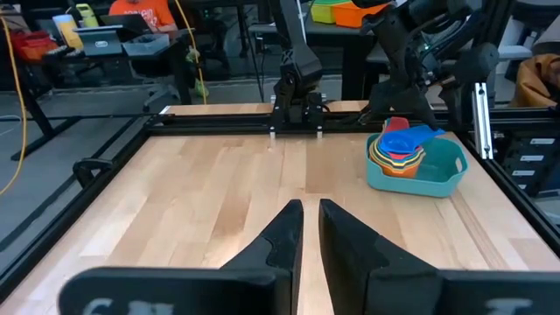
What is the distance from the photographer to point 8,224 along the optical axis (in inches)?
66.62

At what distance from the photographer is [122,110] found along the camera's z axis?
296.7 cm

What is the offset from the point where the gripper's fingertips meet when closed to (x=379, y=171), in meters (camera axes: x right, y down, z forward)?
(0.146, -0.001, 0.346)

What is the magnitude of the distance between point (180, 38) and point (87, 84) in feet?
7.221

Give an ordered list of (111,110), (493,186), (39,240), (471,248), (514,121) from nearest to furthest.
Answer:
(471,248), (39,240), (493,186), (514,121), (111,110)

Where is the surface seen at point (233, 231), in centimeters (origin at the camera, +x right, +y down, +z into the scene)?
(-7.6, 10.9, 43.4)

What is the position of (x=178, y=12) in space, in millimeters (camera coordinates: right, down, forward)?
(-1049, -1483, 2820)

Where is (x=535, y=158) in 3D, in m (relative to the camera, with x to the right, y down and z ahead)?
(0.575, -0.004, 0.638)

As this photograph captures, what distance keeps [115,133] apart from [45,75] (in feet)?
5.848

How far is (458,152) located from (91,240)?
610 mm

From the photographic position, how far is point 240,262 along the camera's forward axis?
6.1 cm

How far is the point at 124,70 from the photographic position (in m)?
3.456

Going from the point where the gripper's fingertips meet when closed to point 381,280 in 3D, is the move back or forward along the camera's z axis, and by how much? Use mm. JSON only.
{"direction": "back", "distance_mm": 56}

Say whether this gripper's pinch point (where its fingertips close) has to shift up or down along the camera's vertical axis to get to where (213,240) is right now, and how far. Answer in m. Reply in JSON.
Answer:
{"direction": "down", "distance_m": 0.100}

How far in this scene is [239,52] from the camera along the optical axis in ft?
11.157

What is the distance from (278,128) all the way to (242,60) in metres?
3.047

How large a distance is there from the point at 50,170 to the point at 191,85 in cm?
126.3

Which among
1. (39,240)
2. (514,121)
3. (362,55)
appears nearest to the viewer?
(39,240)

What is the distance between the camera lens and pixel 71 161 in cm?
223.6

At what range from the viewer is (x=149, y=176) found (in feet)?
1.845

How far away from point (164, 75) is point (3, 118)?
6.409 ft

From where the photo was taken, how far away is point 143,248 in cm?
41.7

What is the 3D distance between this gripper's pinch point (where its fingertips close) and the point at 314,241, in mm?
317

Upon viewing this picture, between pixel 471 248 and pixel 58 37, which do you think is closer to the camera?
pixel 471 248

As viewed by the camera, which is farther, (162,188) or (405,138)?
(162,188)

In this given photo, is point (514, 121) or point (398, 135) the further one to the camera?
point (514, 121)

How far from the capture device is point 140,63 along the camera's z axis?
246.8cm
